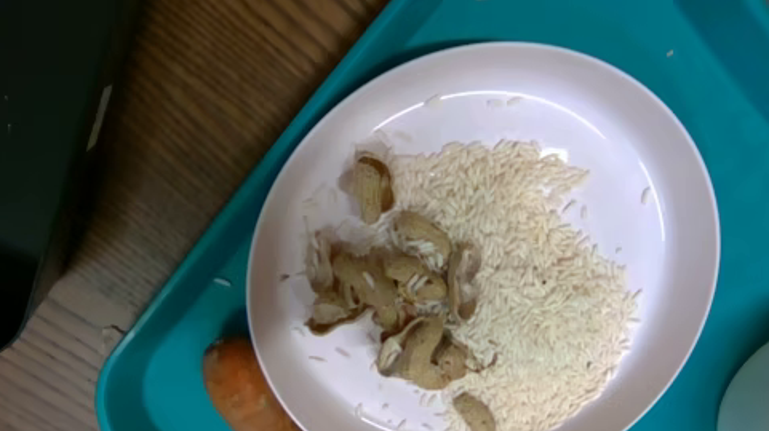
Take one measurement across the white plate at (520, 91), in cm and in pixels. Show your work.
Real size ≈ 18.2 cm
Edges: (250, 266), (717, 266)
Size in the image = 717 - 250 = 467 px
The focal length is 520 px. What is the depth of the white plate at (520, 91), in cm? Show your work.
Depth = focal length × real size / size in the image = 520 × 18.2 / 467 = 20.3 cm
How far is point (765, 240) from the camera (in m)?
0.226
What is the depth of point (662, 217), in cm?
21.2
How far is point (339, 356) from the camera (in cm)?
22.5
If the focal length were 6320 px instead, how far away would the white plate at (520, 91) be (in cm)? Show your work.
Depth = focal length × real size / size in the image = 6320 × 18.2 / 467 = 246.3 cm
